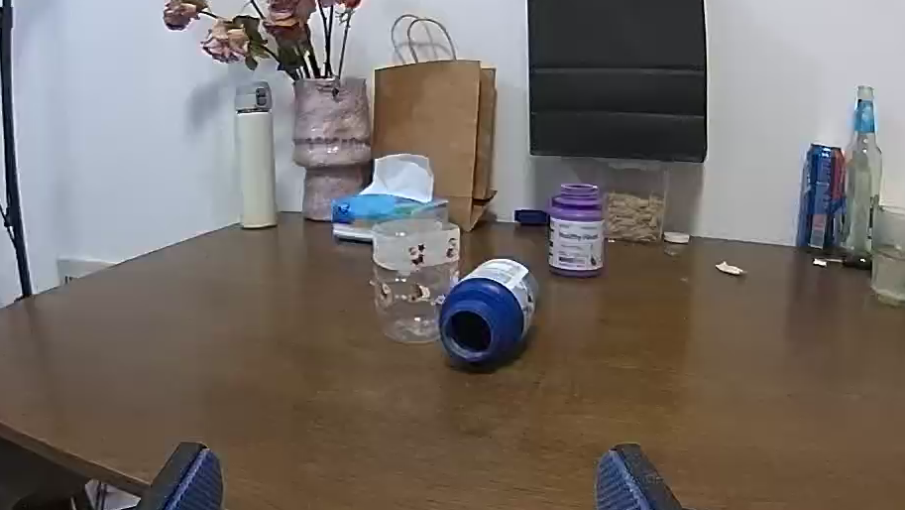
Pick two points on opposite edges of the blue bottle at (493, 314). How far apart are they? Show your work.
Physical size ~ 6.4 cm
Endpoints: (445, 298), (530, 326)
Apparent size = sqrt((530 - 445)**2 + (326 - 298)**2) = 89 px
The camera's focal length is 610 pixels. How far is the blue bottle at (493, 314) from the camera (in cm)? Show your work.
Distance from the camera = focal length * physical size / apparent size = 610 * 6.4 / 89 = 43.9 cm
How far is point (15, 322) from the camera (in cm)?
52.9
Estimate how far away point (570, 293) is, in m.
0.605
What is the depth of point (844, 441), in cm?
30.0
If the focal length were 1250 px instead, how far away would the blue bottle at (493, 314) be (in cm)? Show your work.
Distance from the camera = focal length * physical size / apparent size = 1250 * 6.4 / 89 = 89.9 cm
